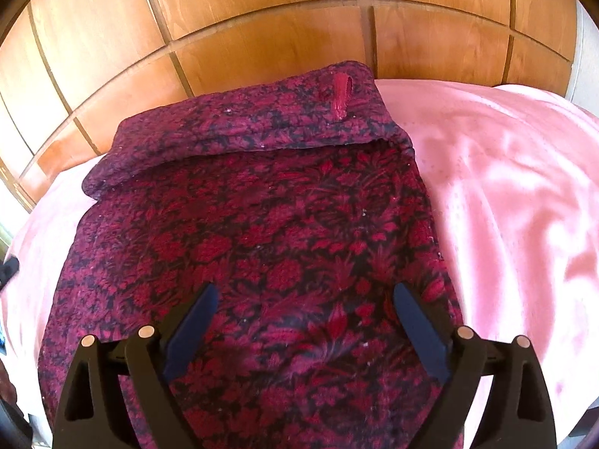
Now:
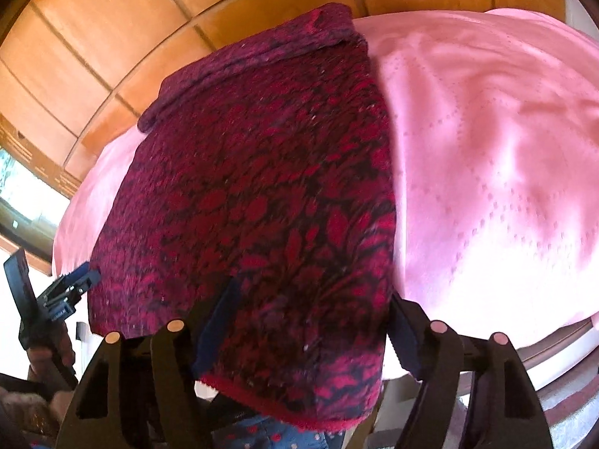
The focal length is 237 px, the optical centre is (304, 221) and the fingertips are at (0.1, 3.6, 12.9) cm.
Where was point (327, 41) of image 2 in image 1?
[360, 137]
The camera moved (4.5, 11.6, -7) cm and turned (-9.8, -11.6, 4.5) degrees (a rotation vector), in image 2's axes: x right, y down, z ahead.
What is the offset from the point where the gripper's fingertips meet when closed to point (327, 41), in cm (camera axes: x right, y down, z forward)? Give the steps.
In image 1: (360, 137)
Lens distortion: noticeable, but triangulation still works here
Without the rotation = (360, 137) rotated by (9.8, 11.6, -4.5) degrees = (412, 72)
Shift in x = 412 - 327 = 85 px
Pixels from centre = 412 - 304 = 108 px
Depth = (focal length · move right - pixels from centre · move ahead) / shift = (237 · 4.5 - 108 · (-7)) / 85 = (1066.5 - (-756)) / 85 = 1822.5 / 85 = 21.4 cm
Right of the camera ≈ 2.7 cm
Down from the camera ≈ -20.9 cm
From the fingertips = (right, down, depth) - fingertips = (2.7, -20.9, 21.4) - (0.1, 3.6, 12.9) = (2.6, -24.5, 8.5) cm
Between the fingers? no
